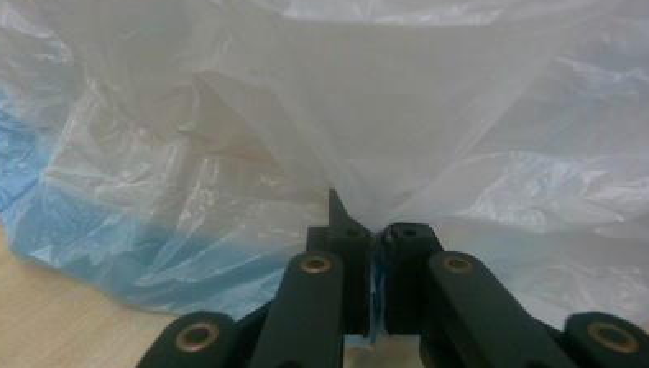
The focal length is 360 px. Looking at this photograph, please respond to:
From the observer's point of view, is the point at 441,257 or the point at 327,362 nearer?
the point at 327,362

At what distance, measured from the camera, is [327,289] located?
6.6 centimetres

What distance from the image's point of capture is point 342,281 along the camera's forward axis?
68 mm

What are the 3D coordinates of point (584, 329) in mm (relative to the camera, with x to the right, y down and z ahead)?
(42, 24, 57)

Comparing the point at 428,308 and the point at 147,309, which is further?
the point at 147,309

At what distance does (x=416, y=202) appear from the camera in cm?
9.7

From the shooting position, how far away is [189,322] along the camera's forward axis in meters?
0.061

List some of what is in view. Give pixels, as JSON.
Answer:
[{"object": "bag", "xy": [377, 161]}]

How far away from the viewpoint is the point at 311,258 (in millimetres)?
75

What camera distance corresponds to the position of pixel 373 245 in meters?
0.092

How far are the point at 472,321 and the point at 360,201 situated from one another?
1.78 inches

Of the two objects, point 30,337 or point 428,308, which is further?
point 30,337

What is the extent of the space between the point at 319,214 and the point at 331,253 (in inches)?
1.94

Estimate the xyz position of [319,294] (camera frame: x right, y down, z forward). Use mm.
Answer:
(-1, 20, 64)

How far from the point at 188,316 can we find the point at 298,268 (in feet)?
0.072

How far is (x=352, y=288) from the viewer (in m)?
0.082

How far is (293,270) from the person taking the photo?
7.2cm
